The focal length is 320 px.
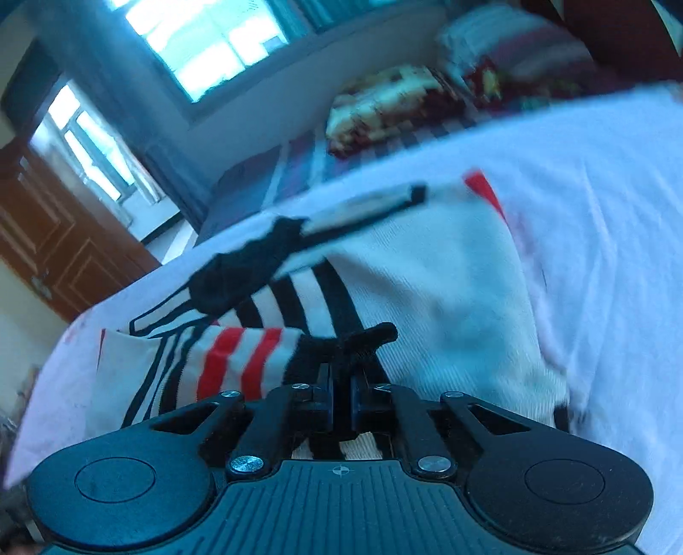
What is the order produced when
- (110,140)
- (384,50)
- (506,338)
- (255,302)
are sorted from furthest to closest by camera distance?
(110,140)
(384,50)
(255,302)
(506,338)

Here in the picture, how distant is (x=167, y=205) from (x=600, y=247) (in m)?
3.685

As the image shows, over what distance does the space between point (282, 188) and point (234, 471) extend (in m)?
1.185

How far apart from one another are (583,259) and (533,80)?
1027mm

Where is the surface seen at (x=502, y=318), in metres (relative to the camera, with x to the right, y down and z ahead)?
(0.081, 0.012, 0.146)

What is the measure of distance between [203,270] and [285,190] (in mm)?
830

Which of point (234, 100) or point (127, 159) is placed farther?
point (127, 159)

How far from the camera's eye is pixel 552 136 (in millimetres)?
244

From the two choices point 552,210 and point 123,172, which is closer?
point 552,210

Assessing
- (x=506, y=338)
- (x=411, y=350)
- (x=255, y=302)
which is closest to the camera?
(x=506, y=338)

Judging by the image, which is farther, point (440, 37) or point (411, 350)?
point (440, 37)

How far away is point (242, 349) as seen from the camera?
22.7 cm

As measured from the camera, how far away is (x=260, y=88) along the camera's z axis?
1350 millimetres

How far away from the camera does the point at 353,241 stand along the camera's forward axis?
0.241m

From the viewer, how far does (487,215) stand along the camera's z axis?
0.655 ft

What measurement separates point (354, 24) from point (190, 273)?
1.528 metres

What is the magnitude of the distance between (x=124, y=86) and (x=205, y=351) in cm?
181.2

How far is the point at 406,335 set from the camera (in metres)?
0.181

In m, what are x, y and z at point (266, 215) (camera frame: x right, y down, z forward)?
(-0.096, -0.099, 0.380)

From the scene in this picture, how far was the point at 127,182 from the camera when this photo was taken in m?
2.969

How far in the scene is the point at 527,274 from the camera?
0.177m

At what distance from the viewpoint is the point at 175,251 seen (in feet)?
8.819

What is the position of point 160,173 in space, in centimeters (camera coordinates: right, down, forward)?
(-101.0, -67.3, 144.9)
